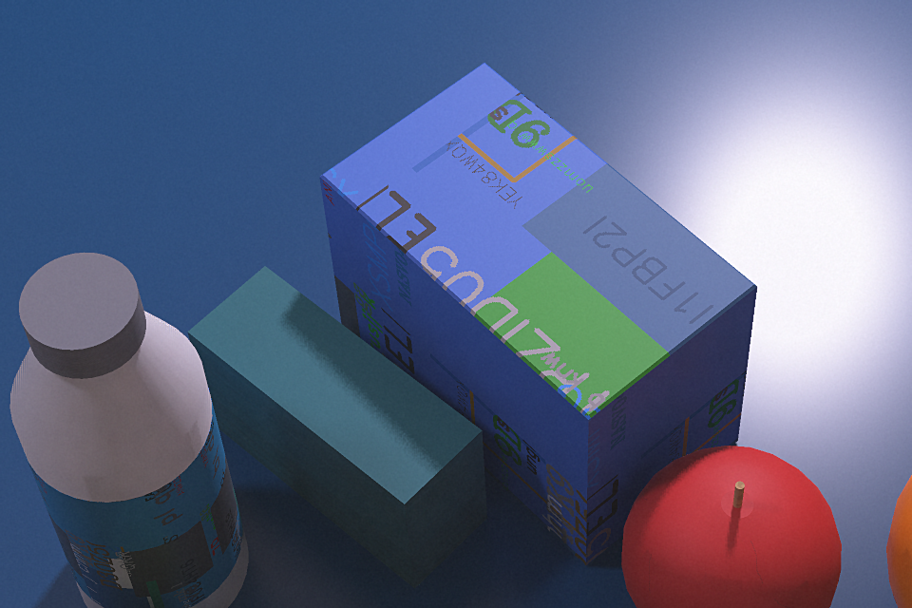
How far back from the lens is the box at column 540, row 302?
(a) 0.59 m (b) 2.32 m (c) 0.93 m (d) 1.47 m
a
How far back from the lens is the block at column 343, row 426?
(a) 0.61 m (b) 0.42 m
a
How far back from the lens is the bottle at column 124, row 443?
(a) 0.78 m (b) 0.55 m
b
How far back from the lens is pixel column 556, row 154?
(a) 1.68 m (b) 1.02 m (c) 0.38 m (d) 0.62 m
d
How far back from the lens is pixel column 31, row 482?
(a) 0.66 m (b) 1.15 m (c) 1.98 m (d) 0.38 m
a
How far back from the lens is pixel column 394, row 207?
(a) 0.61 m (b) 0.37 m (c) 0.22 m
a
